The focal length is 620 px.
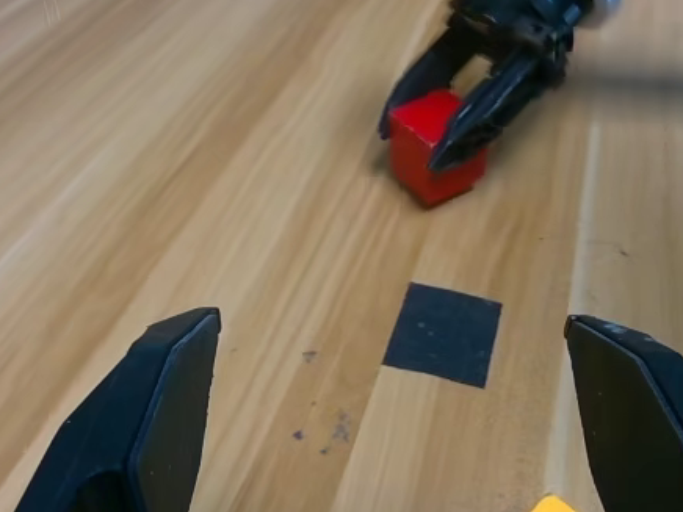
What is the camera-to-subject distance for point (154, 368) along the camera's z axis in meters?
0.09

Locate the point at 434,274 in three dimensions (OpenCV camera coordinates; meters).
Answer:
(0.050, 0.010, 0.330)

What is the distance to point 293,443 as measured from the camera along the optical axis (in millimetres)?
261

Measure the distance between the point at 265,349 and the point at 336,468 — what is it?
2.81 inches

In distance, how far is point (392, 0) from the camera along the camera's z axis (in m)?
0.58

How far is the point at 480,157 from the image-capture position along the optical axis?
0.36 metres

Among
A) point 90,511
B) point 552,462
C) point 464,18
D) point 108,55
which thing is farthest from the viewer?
point 108,55

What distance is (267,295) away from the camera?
32.3cm

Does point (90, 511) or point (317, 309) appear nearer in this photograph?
point (90, 511)

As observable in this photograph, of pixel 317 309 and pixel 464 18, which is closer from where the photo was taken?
pixel 317 309

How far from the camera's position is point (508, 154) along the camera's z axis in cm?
40.4

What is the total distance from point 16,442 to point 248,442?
10.3 centimetres

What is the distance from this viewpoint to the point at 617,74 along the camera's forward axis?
18.73 inches

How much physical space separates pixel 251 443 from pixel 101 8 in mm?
481

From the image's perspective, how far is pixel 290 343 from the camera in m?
0.30

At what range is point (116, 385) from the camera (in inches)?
3.49

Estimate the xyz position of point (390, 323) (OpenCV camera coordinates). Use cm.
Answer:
(2.5, 3.4, 30.7)

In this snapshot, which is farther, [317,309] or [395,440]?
[317,309]

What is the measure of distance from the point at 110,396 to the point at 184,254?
26.7 centimetres

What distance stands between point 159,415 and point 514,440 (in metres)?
0.21

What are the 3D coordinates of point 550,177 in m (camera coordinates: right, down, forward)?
(0.130, -0.048, 0.386)

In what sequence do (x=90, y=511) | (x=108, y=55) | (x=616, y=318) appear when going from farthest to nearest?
(x=108, y=55)
(x=616, y=318)
(x=90, y=511)

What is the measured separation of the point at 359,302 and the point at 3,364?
176 millimetres
